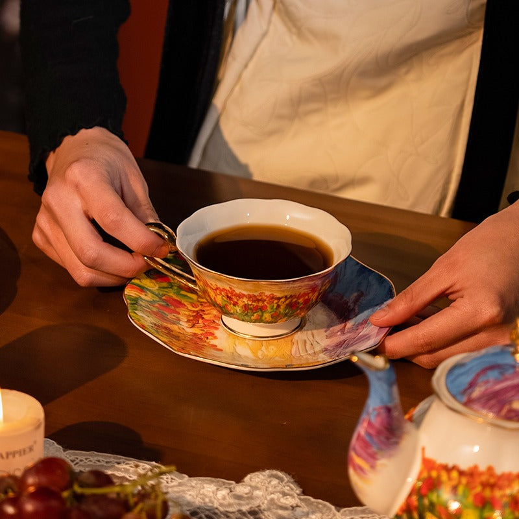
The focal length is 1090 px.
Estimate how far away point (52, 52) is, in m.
0.826
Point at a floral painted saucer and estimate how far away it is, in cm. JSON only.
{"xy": [239, 352], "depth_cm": 62.9}
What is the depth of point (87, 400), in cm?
58.8
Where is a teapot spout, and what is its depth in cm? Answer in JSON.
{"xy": [383, 441], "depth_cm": 47.3}
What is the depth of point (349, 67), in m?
0.894
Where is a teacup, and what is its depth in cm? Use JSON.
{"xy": [260, 292], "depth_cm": 61.8}
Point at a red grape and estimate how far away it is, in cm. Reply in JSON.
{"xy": [47, 475], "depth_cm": 46.2}
